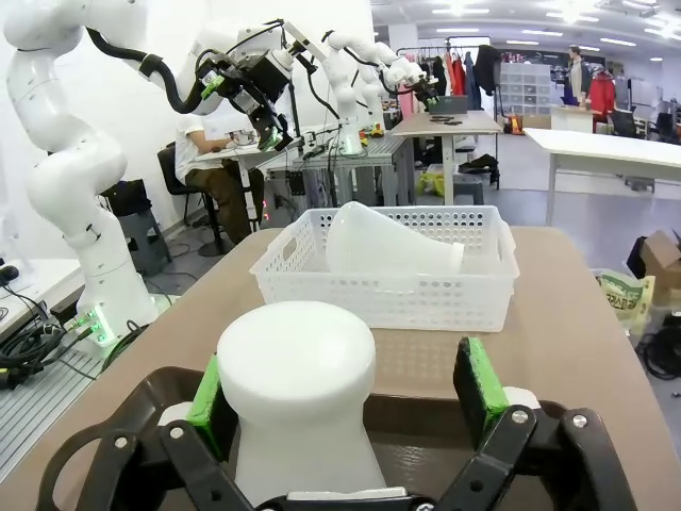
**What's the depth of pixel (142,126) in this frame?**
294 cm.

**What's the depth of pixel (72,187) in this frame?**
54 cm.

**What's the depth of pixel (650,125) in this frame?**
414 cm.

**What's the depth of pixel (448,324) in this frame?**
39 cm.

